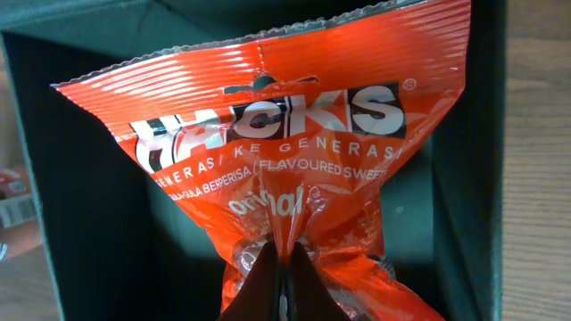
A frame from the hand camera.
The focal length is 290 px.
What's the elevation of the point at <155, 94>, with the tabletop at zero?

around 10.6 cm

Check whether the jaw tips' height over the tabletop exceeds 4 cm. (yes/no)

yes

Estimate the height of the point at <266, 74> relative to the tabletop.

around 9.9 cm

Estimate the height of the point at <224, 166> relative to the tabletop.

around 10.4 cm

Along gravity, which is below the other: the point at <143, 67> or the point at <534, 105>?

the point at <534, 105>

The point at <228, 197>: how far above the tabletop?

around 10.5 cm

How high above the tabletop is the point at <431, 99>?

around 8.8 cm

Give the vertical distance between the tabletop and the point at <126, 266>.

around 3.4 cm

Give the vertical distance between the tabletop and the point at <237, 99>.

around 9.8 cm

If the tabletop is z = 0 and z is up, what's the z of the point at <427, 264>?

around 0.0 cm

